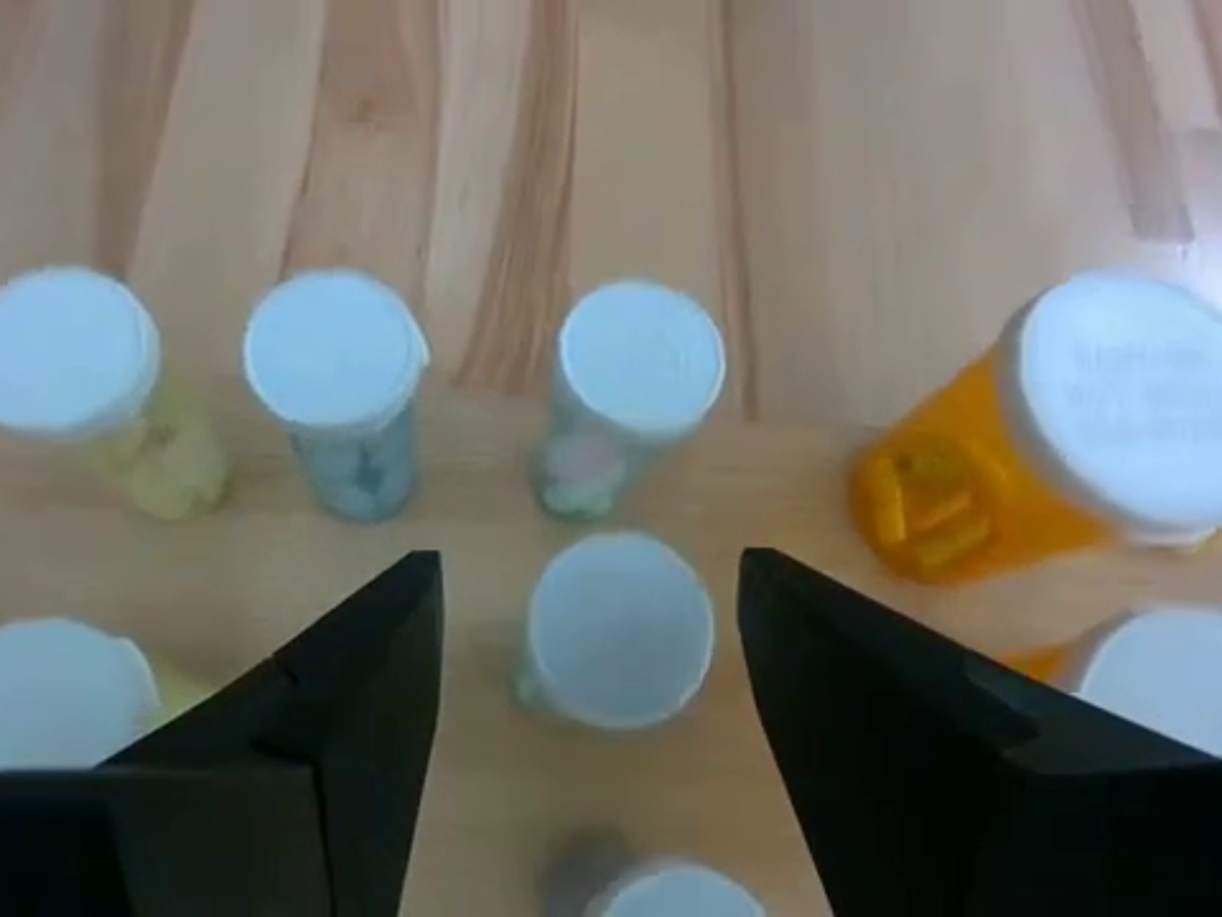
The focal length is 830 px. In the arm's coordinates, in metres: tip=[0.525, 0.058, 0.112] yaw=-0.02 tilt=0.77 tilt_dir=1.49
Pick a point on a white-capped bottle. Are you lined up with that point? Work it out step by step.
White-capped bottle: at (619, 627)
Spot straight below the gripper: (604, 604)
Gap right in the picture: about 0.002 m
Gap up in the picture: about -0.004 m
Picture right, in the arm's axes = (cos(yaw), sin(yaw)) = (cos(-0.02), sin(-0.02)) = (1.000, -0.020)
Picture up, in the arm's axes = (-sin(yaw), cos(yaw)) = (0.020, 1.000)
Move = gap right * picture right + gap up * picture up = 0.002 * (1.000, -0.020) + (-0.004) * (0.020, 1.000) = (0.002, -0.004) m
Goal = tip + move = (0.525, 0.058) + (0.002, -0.004) = (0.527, 0.054) m
Distance to move = sqrt(0.002^2 + (-0.004)^2) = 0.004 m
Lined up (within 0.02 m)? 0.004 < 0.02, so yes
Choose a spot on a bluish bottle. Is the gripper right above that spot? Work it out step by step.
Bluish bottle: at (337, 370)
Spot straight below the gripper: (604, 604)
Gap right in the picture: about -0.039 m
Gap up in the picture: about 0.033 m
Picture right, in the arm's axes = (cos(yaw), sin(yaw)) = (cos(-0.02), sin(-0.02)) = (1.000, -0.020)
Picture up, in the arm's axes = (-sin(yaw), cos(yaw)) = (0.020, 1.000)
Move = gap right * picture right + gap up * picture up = -0.039 * (1.000, -0.020) + 0.033 * (0.020, 1.000) = (-0.038, 0.034) m
Goal = tip + move = (0.525, 0.058) + (-0.038, 0.034) = (0.487, 0.092) m
Distance to move = sqrt((-0.038)^2 + 0.034^2) = 0.051 m
Lined up (within 0.02 m)? 0.051 >= 0.02, so no
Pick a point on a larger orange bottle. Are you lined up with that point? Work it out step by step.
Larger orange bottle: at (1073, 431)
Spot straight below the gripper: (604, 604)
Gap right in the picture: about 0.072 m
Gap up in the picture: about 0.026 m
Picture right, in the arm's axes = (cos(yaw), sin(yaw)) = (cos(-0.02), sin(-0.02)) = (1.000, -0.020)
Picture up, in the arm's axes = (-sin(yaw), cos(yaw)) = (0.020, 1.000)
Move = gap right * picture right + gap up * picture up = 0.072 * (1.000, -0.020) + 0.026 * (0.020, 1.000) = (0.073, 0.025) m
Goal = tip + move = (0.525, 0.058) + (0.073, 0.025) = (0.598, 0.083) m
Distance to move = sqrt(0.073^2 + 0.025^2) = 0.077 m
Lined up (within 0.02 m)? 0.077 >= 0.02, so no
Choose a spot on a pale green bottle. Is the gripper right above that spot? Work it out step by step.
Pale green bottle: at (635, 370)
Spot straight below the gripper: (604, 604)
Gap right in the picture: about 0.005 m
Gap up in the picture: about 0.035 m
Picture right, in the arm's axes = (cos(yaw), sin(yaw)) = (cos(-0.02), sin(-0.02)) = (1.000, -0.020)
Picture up, in the arm's axes = (-sin(yaw), cos(yaw)) = (0.020, 1.000)
Move = gap right * picture right + gap up * picture up = 0.005 * (1.000, -0.020) + 0.035 * (0.020, 1.000) = (0.006, 0.035) m
Goal = tip + move = (0.525, 0.058) + (0.006, 0.035) = (0.531, 0.093) m
Distance to move = sqrt(0.006^2 + 0.035^2) = 0.036 m
Lined up (within 0.02 m)? 0.036 >= 0.02, so no
